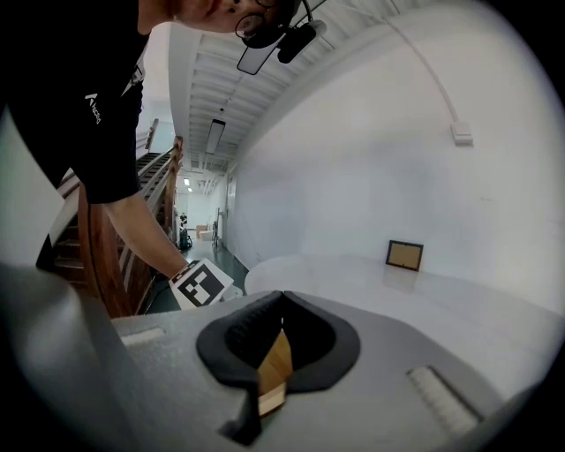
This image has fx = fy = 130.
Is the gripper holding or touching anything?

There is a tan, wood-coloured piece between the black fingers, but it isn't clear whether it is being gripped.

Can you tell how far the tabletop at pixel (x=371, y=274) is from the camera?

44.5 centimetres.

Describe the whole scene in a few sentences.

A wide fisheye view looks past black gripper fingers across a pale surface toward a white wall, with a small dark-framed tan object on the right. On the left, a person in a black T-shirt leans in, with a black-and-white square marker near their hand. Behind them are a wooden staircase and a long corridor under a white ceiling with lights.

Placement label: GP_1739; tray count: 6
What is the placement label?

GP_1739

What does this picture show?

It shows a gripper's-eye view of a pale surface in a white-walled room, with a person in a black T-shirt leaning in beside a staircase.

distance camera the point at (x=335, y=284)

39.3 centimetres.

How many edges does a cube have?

12 edges

Work out how far the point at (x=196, y=274) is from the camera's viewpoint.

17.5 centimetres.

